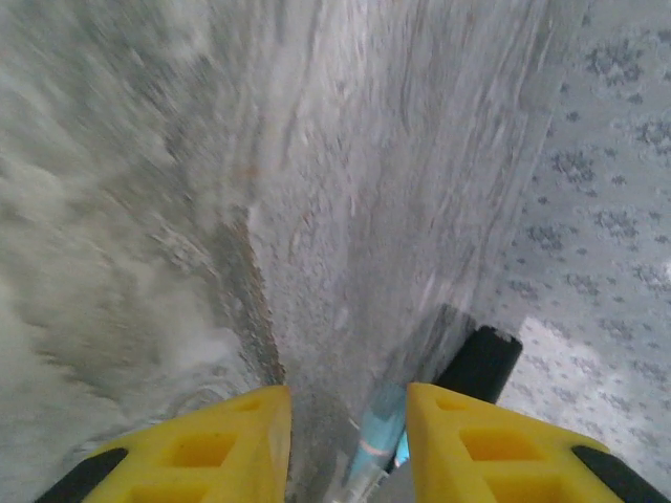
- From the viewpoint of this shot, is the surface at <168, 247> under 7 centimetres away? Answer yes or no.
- no
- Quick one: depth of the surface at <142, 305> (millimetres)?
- 86 millimetres
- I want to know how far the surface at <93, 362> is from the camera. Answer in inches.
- 3.2 inches
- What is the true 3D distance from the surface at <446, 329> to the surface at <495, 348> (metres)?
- 0.198 metres
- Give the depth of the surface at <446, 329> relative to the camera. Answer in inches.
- 15.4 inches
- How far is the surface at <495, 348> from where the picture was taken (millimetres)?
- 548 millimetres
